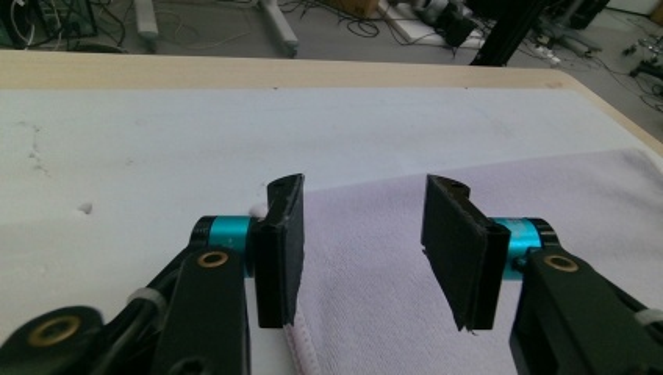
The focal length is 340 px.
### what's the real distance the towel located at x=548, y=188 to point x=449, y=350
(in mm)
176 mm

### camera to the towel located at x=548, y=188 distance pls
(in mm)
267 mm

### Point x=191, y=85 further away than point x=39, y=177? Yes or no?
Yes

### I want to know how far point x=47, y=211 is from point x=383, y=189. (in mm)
173 mm

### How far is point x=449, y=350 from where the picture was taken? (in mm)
158 mm

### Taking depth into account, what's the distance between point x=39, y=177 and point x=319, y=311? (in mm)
147 mm

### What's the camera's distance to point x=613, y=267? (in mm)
226 mm

